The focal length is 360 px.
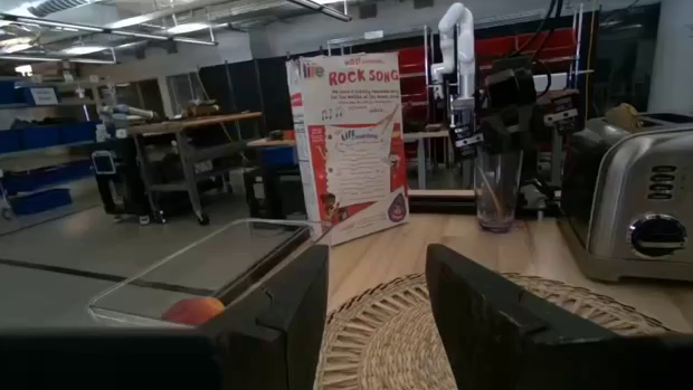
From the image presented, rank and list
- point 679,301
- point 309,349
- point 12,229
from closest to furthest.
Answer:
point 309,349 < point 679,301 < point 12,229

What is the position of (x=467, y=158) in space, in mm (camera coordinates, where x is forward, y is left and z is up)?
(588, -198, 60)

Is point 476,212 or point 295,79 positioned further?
point 476,212

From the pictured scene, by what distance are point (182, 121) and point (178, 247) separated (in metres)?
1.267

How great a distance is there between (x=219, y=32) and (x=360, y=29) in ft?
6.834

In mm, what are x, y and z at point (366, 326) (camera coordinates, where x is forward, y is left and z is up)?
(411, -22, -151)

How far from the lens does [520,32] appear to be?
4.736 m

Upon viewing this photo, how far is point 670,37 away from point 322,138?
20.312 ft

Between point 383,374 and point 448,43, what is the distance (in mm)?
2743

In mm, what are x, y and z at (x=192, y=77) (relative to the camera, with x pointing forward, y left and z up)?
(5367, 2268, 1732)

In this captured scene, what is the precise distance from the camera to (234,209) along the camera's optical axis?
414.3 centimetres

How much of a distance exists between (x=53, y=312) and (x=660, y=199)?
3.074 meters

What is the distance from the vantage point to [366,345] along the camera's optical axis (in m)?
0.379

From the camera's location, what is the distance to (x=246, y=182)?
11.317ft

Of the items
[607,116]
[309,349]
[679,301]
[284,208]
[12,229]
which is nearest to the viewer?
[309,349]

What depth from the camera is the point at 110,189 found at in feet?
13.175

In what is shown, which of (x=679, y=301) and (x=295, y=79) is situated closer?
(x=679, y=301)

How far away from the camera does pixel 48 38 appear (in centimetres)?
533.9

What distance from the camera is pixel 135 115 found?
383.1cm

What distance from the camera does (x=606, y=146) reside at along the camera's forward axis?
0.447 m

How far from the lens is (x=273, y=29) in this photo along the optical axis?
17.464ft

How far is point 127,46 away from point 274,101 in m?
2.513

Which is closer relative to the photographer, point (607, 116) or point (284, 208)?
point (607, 116)
